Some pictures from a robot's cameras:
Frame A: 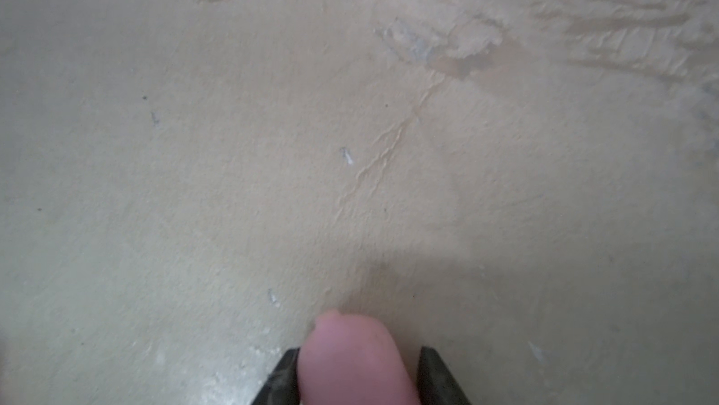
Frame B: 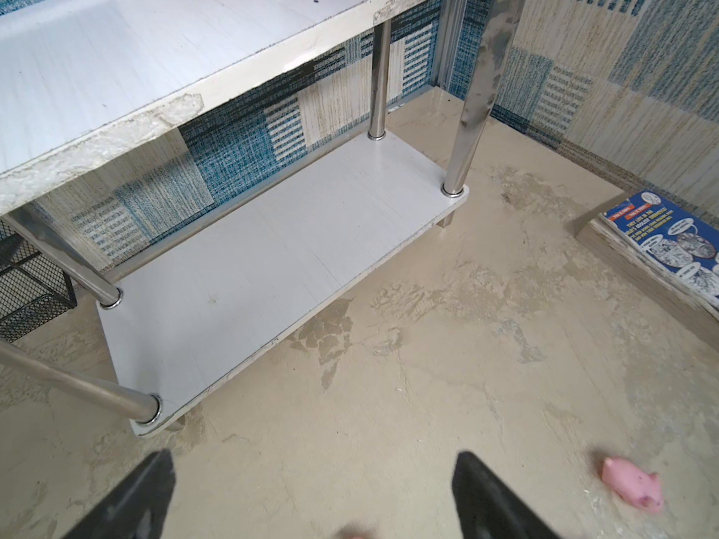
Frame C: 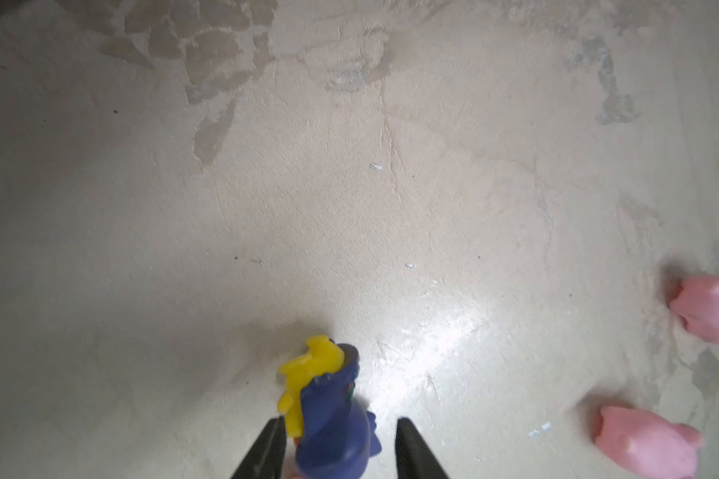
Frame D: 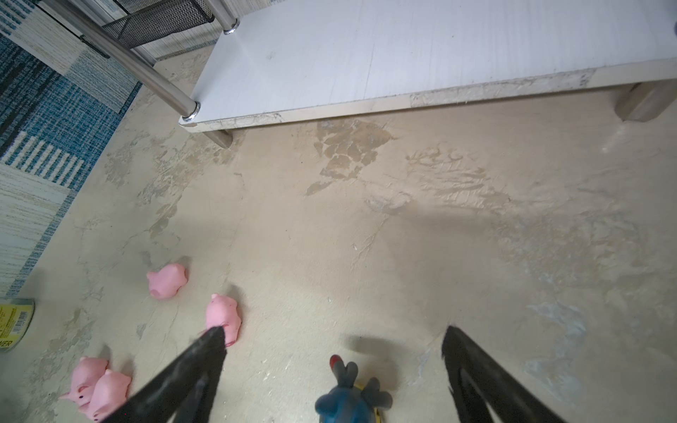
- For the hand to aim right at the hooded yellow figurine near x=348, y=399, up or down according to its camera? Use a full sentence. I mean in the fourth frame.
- Judging by the wrist camera, the tool tip reaches alignment with the hooded yellow figurine near x=348, y=399 by moving down.
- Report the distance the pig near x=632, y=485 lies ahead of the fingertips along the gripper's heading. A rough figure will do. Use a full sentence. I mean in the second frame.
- Counting only the direction the gripper points, the pig near x=632, y=485 is ahead of the jaw tips by 5 inches.
